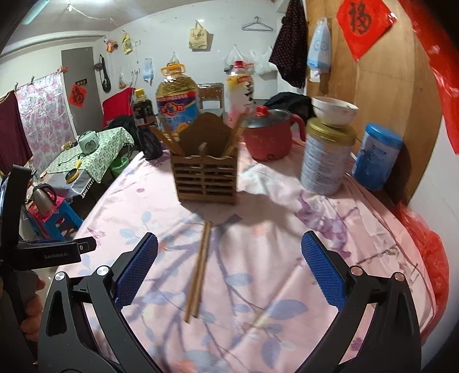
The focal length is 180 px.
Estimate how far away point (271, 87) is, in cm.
226.4
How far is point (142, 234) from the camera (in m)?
0.34
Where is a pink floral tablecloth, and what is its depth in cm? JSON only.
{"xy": [287, 244], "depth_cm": 31.5}
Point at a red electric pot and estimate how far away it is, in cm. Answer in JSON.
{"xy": [269, 137], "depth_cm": 48.2}
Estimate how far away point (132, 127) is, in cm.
215.7
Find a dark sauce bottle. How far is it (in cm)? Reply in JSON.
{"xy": [144, 123], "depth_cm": 53.6}
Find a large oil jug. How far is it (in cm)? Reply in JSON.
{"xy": [176, 97], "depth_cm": 55.8}
